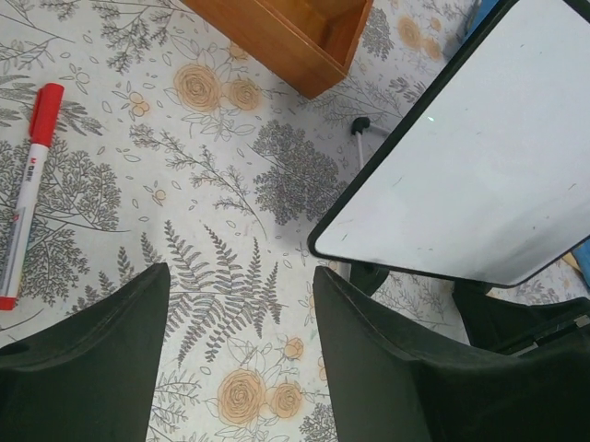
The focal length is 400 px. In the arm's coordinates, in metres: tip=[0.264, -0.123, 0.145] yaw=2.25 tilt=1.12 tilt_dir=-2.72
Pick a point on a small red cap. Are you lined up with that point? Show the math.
Small red cap: pixel (6, 303)
Going straight down, the gripper lands at: (148, 285)
Gap right in the picture ≈ -0.082 m
Gap up in the picture ≈ -0.012 m
Picture right, in the arm's axes = (cos(yaw), sin(yaw)) = (cos(2.25), sin(2.25)) = (-0.628, 0.778)
Picture up, in the arm's axes = (-sin(yaw), cos(yaw)) = (-0.778, -0.628)
Move = gap right × picture right + gap up × picture up = -0.082 × (-0.628, 0.778) + (-0.012) × (-0.778, -0.628) = (0.061, -0.056) m
Target = tip + move = (0.264, -0.123) + (0.061, -0.056) = (0.325, -0.179) m
Length of the move = √(0.061² + (-0.056)²) = 0.083 m
Lined up (within 0.02 m)? 0.083 ≥ 0.02, so no
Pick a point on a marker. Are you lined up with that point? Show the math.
Marker: pixel (50, 92)
Going straight down, the gripper lands at: (148, 285)
Gap right in the picture ≈ -0.071 m
Gap up in the picture ≈ 0.117 m
Picture right, in the arm's axes = (cos(yaw), sin(yaw)) = (cos(2.25), sin(2.25)) = (-0.628, 0.778)
Picture up, in the arm's axes = (-sin(yaw), cos(yaw)) = (-0.778, -0.628)
Move = gap right × picture right + gap up × picture up = -0.071 × (-0.628, 0.778) + 0.117 × (-0.778, -0.628) = (-0.046, -0.129) m
Target = tip + move = (0.264, -0.123) + (-0.046, -0.129) = (0.218, -0.252) m
Length of the move = √((-0.046)² + (-0.129)²) = 0.137 m
Lined up (within 0.02 m)? 0.137 ≥ 0.02, so no
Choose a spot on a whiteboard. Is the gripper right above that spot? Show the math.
Whiteboard: pixel (503, 177)
Going straight down, the gripper lands at: (148, 285)
Gap right in the picture ≈ 0.211 m
Gap up in the picture ≈ 0.075 m
Picture right, in the arm's axes = (cos(yaw), sin(yaw)) = (cos(2.25), sin(2.25)) = (-0.628, 0.778)
Picture up, in the arm's axes = (-sin(yaw), cos(yaw)) = (-0.778, -0.628)
Move = gap right × picture right + gap up × picture up = 0.211 × (-0.628, 0.778) + 0.075 × (-0.778, -0.628) = (-0.191, 0.117) m
Target = tip + move = (0.264, -0.123) + (-0.191, 0.117) = (0.073, -0.006) m
Length of the move = √((-0.191)² + 0.117²) = 0.224 m
Lined up (within 0.02 m)? 0.224 ≥ 0.02, so no
